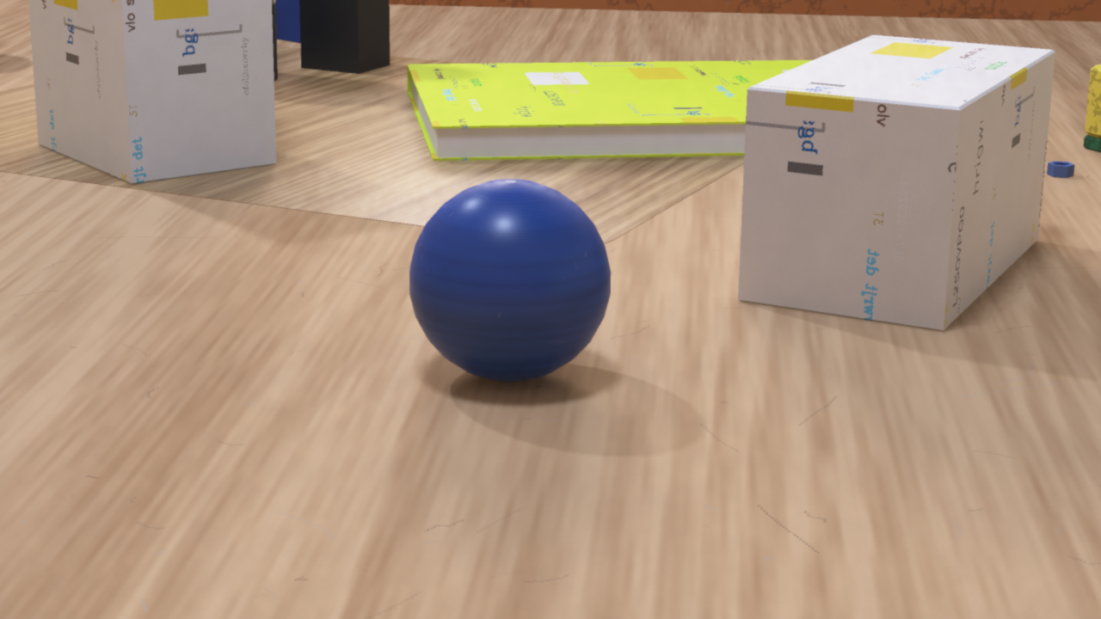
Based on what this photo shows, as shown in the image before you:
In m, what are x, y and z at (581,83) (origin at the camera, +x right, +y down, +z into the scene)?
(0.015, -0.109, 0.911)

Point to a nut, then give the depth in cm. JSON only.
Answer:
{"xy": [1061, 169], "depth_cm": 79.5}

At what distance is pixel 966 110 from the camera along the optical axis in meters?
0.571

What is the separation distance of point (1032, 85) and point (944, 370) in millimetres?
146

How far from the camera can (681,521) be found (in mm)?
442

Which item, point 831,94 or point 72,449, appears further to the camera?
point 831,94

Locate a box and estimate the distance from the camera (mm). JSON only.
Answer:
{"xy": [893, 178], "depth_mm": 580}

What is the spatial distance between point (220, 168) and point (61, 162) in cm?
7.1

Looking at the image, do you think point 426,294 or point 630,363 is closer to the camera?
point 426,294

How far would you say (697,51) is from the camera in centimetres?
110.7

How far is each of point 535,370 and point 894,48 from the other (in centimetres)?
22.6

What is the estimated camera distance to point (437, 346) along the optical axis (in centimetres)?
52.3

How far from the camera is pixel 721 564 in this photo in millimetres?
419

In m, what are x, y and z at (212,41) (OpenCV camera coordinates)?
(-0.137, -0.109, 0.767)

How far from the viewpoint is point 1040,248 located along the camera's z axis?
2.244 feet

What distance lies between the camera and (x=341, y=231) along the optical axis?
2.279ft

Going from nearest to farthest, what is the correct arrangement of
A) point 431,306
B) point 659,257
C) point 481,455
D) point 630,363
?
point 481,455, point 431,306, point 630,363, point 659,257

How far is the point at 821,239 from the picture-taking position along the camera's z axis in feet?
1.954

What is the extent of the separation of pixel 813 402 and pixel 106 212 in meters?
0.317
